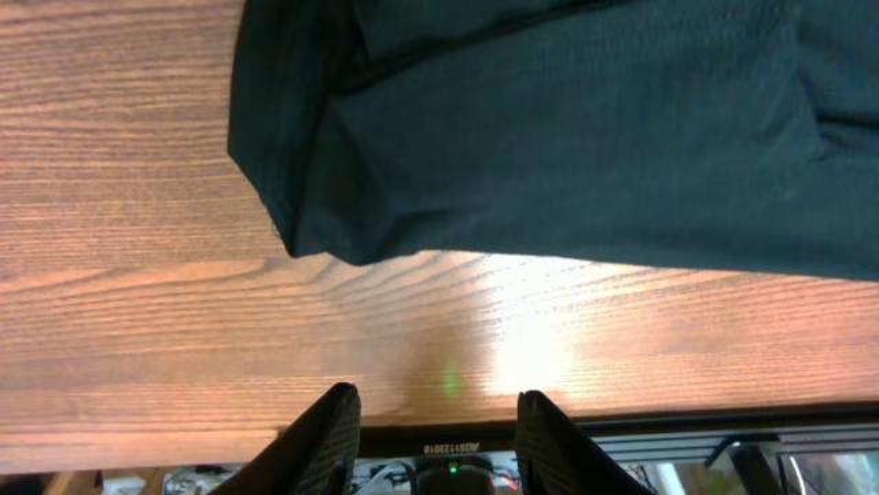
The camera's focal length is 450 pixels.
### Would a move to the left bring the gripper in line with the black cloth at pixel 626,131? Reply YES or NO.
NO

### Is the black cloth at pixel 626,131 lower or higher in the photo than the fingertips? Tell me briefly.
The black cloth at pixel 626,131 is higher in the photo.

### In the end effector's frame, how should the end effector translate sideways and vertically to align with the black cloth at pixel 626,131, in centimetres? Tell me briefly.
Go 8.4cm right and 3.1cm up.

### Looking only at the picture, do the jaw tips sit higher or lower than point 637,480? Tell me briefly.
The jaw tips are higher in the picture.

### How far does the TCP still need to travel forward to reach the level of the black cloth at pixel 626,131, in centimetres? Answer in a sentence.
To be level with the black cloth at pixel 626,131, the gripper must still advance 13.3cm.

